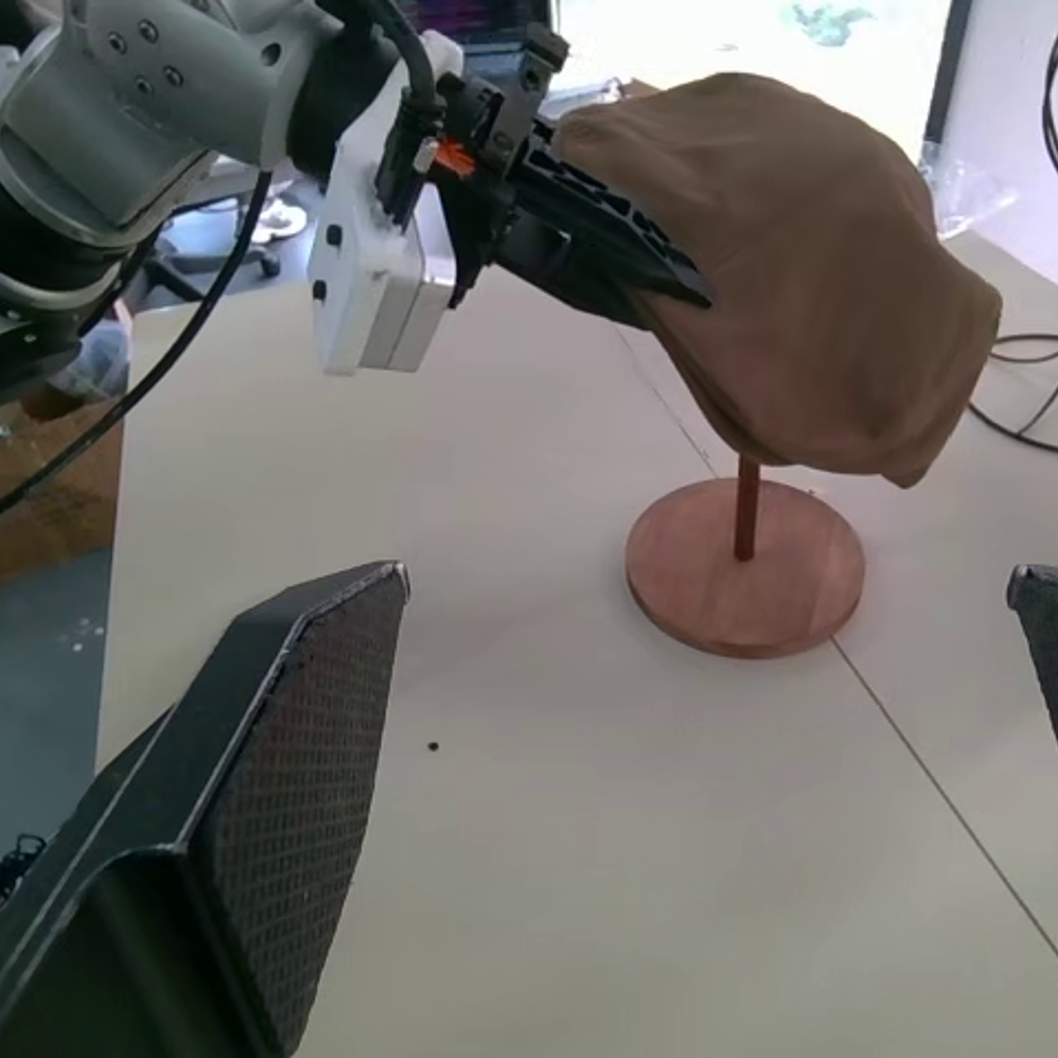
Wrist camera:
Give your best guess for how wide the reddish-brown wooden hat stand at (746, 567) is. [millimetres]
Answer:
138
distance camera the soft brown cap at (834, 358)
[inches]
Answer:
13.5
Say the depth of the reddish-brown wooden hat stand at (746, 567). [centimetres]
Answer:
51.7
